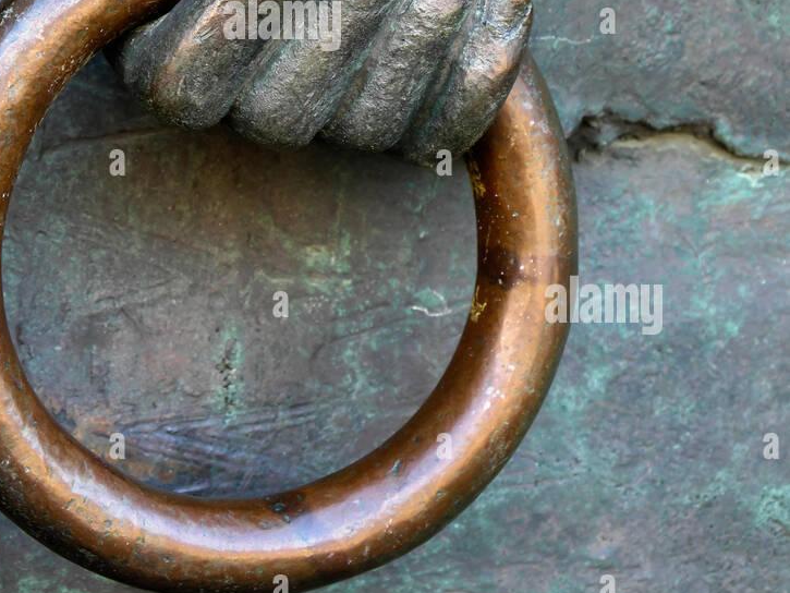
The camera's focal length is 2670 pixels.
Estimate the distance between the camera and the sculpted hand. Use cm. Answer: about 60 cm
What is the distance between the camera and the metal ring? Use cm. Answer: about 60 cm
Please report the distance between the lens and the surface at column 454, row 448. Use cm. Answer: about 62 cm
